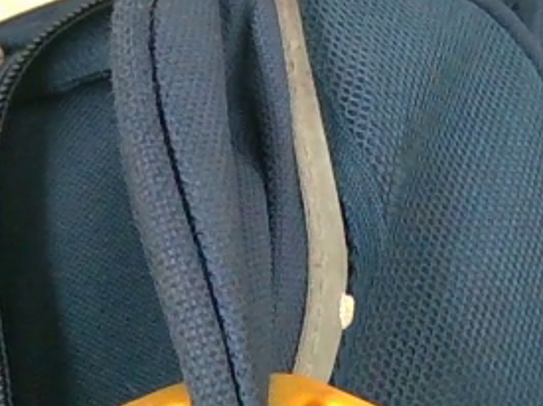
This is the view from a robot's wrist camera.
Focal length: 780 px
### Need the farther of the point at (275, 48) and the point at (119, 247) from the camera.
point at (119, 247)

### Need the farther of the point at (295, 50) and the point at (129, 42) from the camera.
point at (295, 50)

